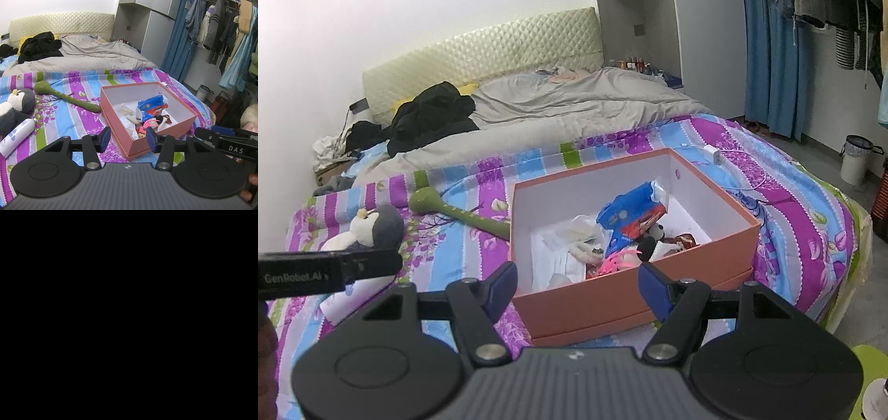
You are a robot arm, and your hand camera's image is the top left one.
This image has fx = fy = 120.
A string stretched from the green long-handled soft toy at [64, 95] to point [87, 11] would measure 179 centimetres.
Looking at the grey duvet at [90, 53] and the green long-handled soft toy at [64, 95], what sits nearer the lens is the green long-handled soft toy.
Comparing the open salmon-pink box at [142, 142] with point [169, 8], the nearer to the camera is the open salmon-pink box at [142, 142].
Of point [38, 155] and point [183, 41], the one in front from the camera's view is point [38, 155].
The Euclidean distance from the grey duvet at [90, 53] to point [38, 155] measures 112 centimetres.
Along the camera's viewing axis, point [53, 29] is 134 centimetres out.
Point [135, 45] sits 216 centimetres from the camera.
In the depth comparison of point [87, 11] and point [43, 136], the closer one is point [43, 136].
